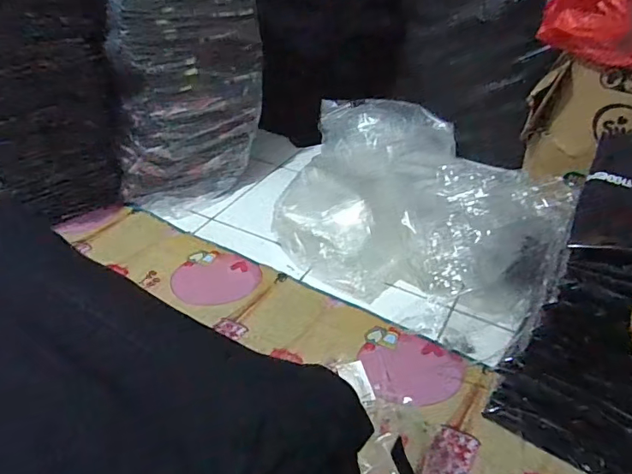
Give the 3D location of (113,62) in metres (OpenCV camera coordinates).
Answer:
(-0.440, -0.379, 1.063)

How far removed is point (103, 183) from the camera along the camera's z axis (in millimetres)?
1242

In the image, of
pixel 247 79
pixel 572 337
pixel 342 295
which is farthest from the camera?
pixel 247 79

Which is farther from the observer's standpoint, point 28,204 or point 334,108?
point 334,108

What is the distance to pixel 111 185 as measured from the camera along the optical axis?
125.8 cm

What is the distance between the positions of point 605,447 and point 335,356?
1.369 ft

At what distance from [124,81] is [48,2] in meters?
0.200

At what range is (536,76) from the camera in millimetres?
1207

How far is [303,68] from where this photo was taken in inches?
63.45

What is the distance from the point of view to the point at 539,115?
1080 mm

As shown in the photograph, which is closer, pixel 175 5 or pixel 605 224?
pixel 605 224

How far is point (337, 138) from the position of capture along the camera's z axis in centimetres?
140.7

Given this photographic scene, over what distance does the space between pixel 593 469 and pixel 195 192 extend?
3.252ft

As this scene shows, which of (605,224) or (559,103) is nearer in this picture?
(605,224)

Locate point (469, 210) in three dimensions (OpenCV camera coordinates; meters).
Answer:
(0.284, -0.050, 0.905)

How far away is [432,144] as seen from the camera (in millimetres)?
1313

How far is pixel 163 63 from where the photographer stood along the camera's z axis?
109.7cm

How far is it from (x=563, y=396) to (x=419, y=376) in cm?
23.4

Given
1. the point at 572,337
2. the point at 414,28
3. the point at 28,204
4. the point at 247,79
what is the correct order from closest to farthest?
the point at 572,337
the point at 28,204
the point at 247,79
the point at 414,28

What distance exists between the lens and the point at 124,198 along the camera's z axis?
1273 millimetres

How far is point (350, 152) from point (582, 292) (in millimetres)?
822

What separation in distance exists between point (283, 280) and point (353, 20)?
0.873m

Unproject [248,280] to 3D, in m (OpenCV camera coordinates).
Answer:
(-0.141, 0.091, 1.028)
